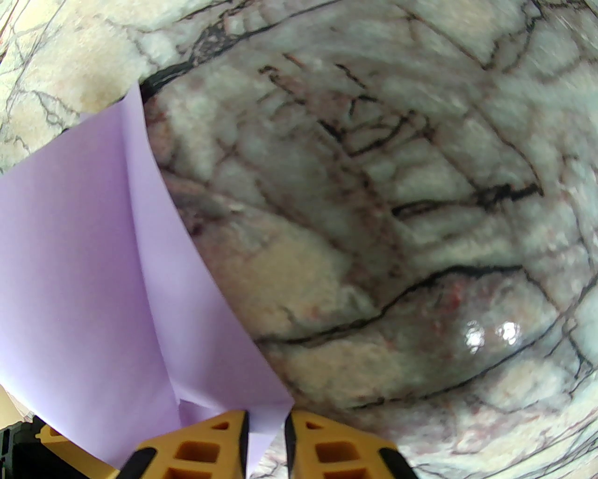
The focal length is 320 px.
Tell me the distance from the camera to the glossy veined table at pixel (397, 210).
64 mm.
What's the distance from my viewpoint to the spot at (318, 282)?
75 mm.
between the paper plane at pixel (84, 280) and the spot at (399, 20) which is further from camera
The paper plane at pixel (84, 280).
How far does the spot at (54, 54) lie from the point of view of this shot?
90 mm.
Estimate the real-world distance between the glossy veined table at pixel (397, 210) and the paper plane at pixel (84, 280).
80 mm.
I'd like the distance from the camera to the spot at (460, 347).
65 mm.
